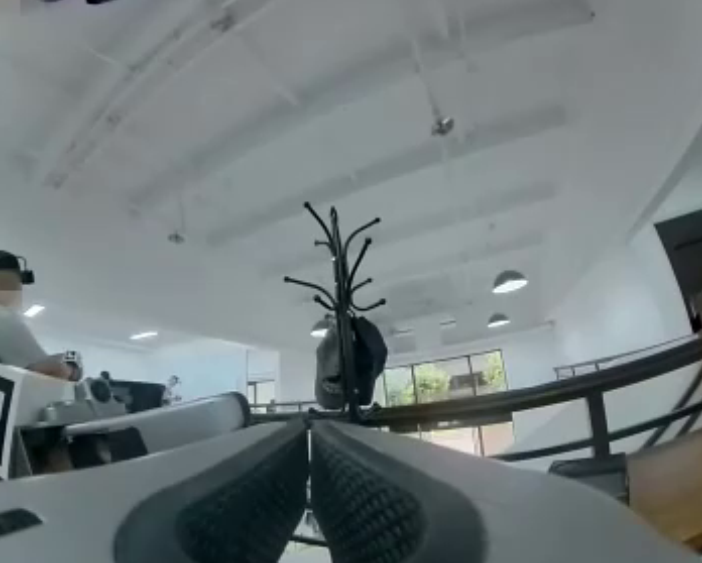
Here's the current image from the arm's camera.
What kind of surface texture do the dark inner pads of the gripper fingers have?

The pads have a bumpy, grid-like texture of small raised shapes.

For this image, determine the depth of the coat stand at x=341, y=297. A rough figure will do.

around 1.2 m

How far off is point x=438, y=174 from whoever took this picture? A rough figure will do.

around 4.7 m

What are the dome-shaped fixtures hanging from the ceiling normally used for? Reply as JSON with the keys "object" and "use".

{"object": "pendant lamp", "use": "lighting a room"}

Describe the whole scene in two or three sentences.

The view looks upward from a gripper into a bright, white room with a high ceiling, hanging lamps and windows at the back. A dark coat stand with curved hooks and caps hanging on it rises in the middle, with a dark railing to its right. At the left edge, a person wearing a dark cap and something over the ear is partly visible near some equipment.

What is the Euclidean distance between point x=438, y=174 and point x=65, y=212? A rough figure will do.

around 6.1 m

